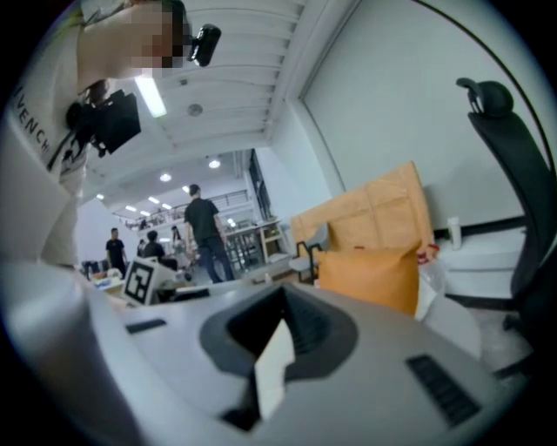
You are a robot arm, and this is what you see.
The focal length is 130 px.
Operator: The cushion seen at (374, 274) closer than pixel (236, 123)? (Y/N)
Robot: Y
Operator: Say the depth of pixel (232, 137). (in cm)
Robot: 225.7 centimetres
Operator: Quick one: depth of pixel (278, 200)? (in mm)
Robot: 3028 millimetres
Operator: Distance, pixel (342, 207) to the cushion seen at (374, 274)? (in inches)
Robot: 39.1 inches
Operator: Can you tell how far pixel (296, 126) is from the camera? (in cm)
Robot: 155.8 centimetres
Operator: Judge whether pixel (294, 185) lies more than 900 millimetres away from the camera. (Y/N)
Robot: Y
